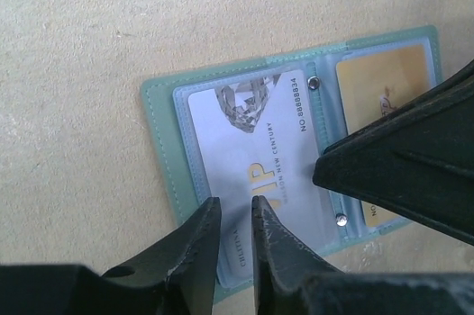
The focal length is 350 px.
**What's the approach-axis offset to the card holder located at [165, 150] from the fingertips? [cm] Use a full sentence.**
To be level with the card holder located at [165, 150], the gripper must still advance 2.0 cm.

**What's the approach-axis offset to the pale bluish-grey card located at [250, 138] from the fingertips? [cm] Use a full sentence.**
To be level with the pale bluish-grey card located at [250, 138], the gripper must still advance 2.8 cm.

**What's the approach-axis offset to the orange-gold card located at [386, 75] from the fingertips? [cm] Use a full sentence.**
To be level with the orange-gold card located at [386, 75], the gripper must still advance 6.8 cm.

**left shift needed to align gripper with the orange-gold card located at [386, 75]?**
no

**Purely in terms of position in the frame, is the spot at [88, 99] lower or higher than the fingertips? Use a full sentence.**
In the frame, the spot at [88, 99] appears higher than the fingertips.

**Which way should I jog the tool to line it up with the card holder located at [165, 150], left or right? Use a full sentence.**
To line up with the card holder located at [165, 150], the gripper must shift left.

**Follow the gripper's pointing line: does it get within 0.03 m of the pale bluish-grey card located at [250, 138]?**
yes

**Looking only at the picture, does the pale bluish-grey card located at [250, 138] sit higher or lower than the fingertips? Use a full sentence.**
The pale bluish-grey card located at [250, 138] is higher in the picture.

